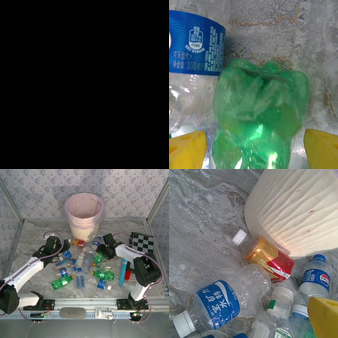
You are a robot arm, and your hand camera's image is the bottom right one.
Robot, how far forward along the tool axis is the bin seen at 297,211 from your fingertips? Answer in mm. 146 mm
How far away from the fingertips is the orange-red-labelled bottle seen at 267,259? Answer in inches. 7.0 in
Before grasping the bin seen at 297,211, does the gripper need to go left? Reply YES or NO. NO
